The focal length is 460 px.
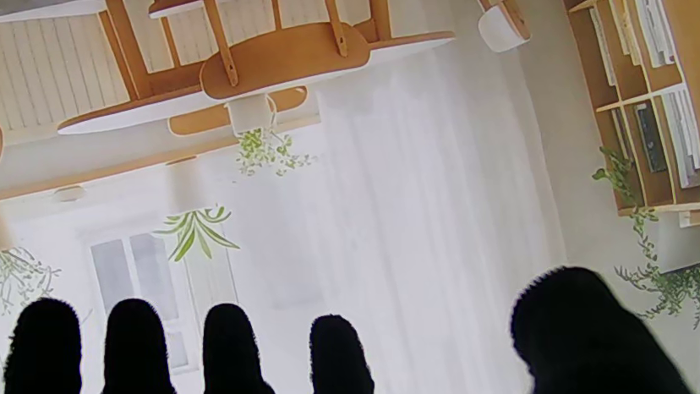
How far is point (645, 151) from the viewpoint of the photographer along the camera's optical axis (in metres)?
0.56

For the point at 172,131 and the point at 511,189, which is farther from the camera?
the point at 511,189

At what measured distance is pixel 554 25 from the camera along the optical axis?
556 millimetres

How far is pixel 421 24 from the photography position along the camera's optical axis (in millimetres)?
522

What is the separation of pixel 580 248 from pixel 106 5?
55.3 cm

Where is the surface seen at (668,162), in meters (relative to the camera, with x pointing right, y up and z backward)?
(0.336, 0.034, -0.565)

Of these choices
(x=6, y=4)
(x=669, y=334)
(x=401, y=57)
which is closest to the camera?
(x=6, y=4)

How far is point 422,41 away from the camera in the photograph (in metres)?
0.52

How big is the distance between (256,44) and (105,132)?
0.597 feet

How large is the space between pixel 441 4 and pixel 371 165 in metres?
0.19

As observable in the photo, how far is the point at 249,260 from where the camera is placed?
18.14 inches

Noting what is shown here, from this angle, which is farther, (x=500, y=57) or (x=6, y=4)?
(x=500, y=57)

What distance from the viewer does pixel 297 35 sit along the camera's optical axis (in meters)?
0.49

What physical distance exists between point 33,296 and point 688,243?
71.3 centimetres

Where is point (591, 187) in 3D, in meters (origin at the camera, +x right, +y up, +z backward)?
(0.251, 0.008, -0.543)

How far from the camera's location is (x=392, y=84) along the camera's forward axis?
0.51 metres

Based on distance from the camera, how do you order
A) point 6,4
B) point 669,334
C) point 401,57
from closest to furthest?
point 6,4, point 401,57, point 669,334

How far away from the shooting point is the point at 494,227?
51.5 centimetres

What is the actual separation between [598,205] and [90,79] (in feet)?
1.81

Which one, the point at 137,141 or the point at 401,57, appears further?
the point at 401,57

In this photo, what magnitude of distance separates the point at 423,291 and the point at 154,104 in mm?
341

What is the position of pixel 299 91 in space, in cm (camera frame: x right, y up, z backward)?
(-5.4, 10.8, -48.7)

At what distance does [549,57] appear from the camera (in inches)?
21.67
